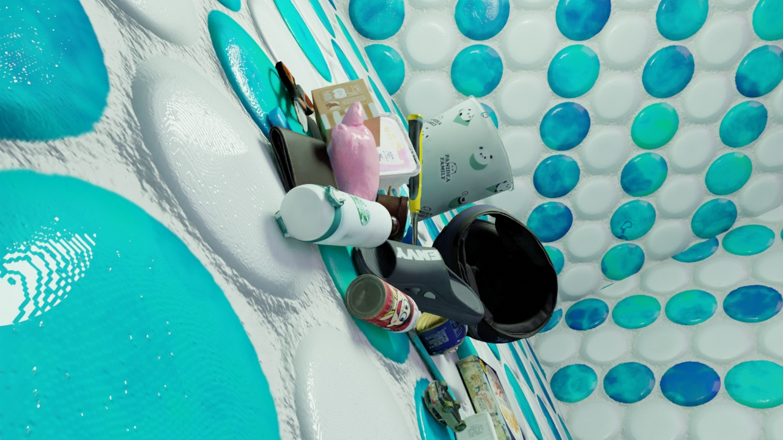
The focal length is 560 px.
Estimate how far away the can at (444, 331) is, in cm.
94.0
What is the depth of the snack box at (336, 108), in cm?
94.1
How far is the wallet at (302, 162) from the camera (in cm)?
72.1
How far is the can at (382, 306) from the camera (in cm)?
71.2
